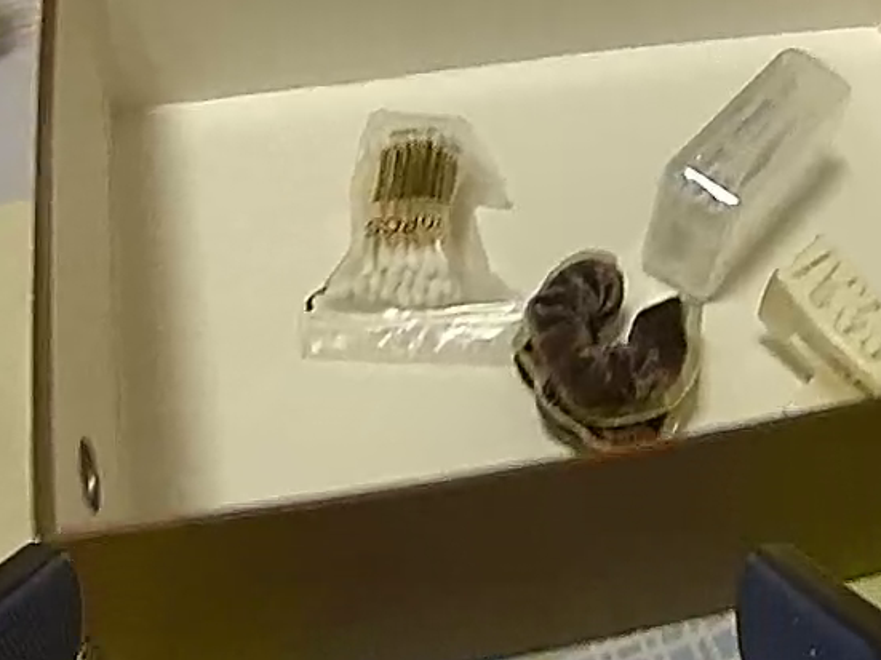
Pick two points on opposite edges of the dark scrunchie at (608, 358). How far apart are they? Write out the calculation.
True size ~ 6.1 cm
Edge pixels: (519, 312), (692, 409)
Size in pixels = sqrt((692 - 519)**2 + (409 - 312)**2) = 198 px
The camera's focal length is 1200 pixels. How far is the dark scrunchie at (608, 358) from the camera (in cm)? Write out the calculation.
Depth = focal length * true size / size in pixels = 1200 * 6.1 / 198 = 37.0 cm
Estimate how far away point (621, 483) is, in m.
0.25
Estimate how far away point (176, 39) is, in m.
0.44
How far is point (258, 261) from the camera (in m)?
0.42
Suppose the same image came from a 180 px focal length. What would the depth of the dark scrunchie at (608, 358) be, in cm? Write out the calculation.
Depth = focal length * true size / size in pixels = 180 * 6.1 / 198 = 5.5 cm
